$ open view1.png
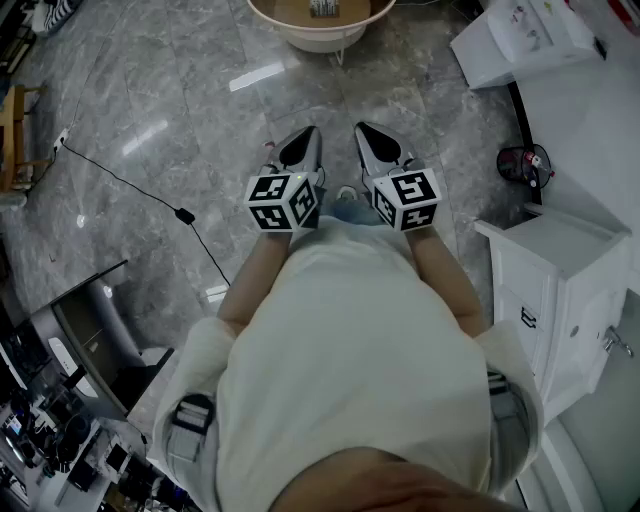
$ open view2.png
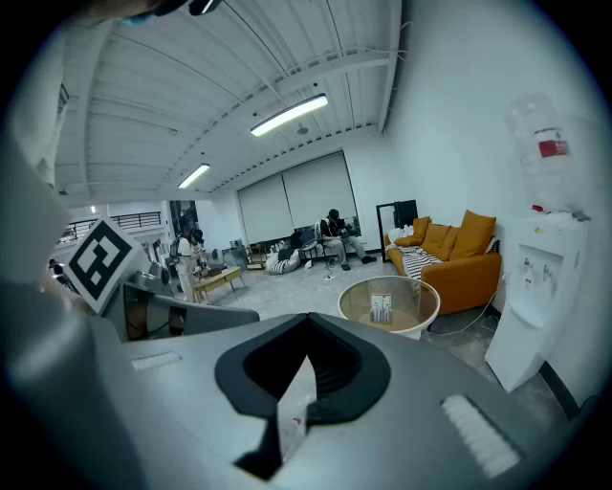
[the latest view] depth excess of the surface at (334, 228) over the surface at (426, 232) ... 4.7 feet
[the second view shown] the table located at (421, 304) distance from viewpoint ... 2.4 feet
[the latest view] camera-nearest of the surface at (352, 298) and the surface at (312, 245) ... the surface at (352, 298)
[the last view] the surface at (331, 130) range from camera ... 8.5 feet
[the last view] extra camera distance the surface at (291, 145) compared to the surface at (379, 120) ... 2.4 feet
